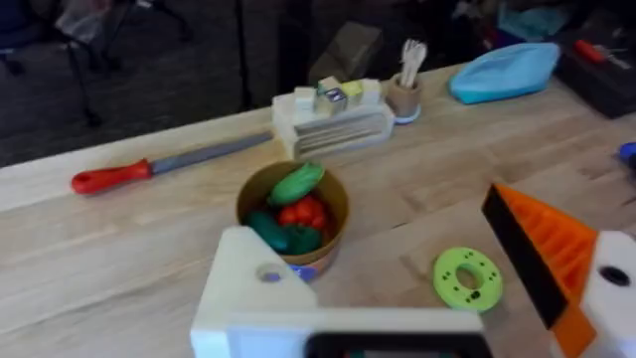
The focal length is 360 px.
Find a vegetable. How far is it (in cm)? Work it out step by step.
Location: (303, 213)
Edge pixels: (283, 208), (324, 213)
Size in pixels = sqrt((324 - 283)^2 + (213 - 208)^2) = 41 px
Real size: about 5.5 cm
Distance from the camera = focal length * real size / size in pixels = 360 * 5.5 / 41 = 48.3 cm
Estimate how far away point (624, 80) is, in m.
0.712
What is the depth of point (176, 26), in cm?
245.2
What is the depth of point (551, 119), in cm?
71.5
